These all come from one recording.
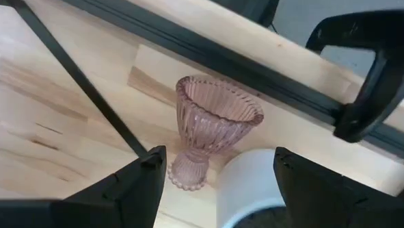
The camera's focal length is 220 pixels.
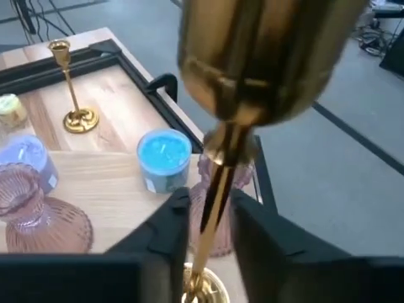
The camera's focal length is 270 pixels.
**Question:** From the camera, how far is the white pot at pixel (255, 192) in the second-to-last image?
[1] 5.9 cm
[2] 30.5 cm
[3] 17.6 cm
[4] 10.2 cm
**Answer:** [3]

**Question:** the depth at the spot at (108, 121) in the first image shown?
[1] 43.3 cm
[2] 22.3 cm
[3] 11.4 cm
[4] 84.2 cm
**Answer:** [2]

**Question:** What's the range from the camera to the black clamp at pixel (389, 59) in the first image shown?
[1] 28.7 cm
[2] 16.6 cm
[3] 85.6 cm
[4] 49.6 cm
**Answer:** [2]

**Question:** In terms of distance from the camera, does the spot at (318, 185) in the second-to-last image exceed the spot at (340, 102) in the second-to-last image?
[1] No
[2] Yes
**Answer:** [1]

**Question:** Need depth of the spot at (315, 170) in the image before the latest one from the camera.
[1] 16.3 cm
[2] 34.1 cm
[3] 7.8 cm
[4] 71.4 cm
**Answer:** [3]

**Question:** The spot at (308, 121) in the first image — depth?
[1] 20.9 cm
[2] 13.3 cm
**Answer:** [1]

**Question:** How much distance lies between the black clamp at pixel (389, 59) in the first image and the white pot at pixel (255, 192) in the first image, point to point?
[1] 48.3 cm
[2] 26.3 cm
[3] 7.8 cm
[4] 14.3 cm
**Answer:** [4]

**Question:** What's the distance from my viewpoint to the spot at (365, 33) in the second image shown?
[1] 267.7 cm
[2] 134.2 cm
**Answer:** [1]

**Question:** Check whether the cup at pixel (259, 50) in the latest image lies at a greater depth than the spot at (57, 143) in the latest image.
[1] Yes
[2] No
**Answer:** [2]

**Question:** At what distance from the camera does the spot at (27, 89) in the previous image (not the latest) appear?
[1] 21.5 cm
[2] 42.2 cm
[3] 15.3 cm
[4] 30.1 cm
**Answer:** [1]

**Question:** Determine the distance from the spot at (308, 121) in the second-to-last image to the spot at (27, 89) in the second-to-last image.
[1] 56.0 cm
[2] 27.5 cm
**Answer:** [2]

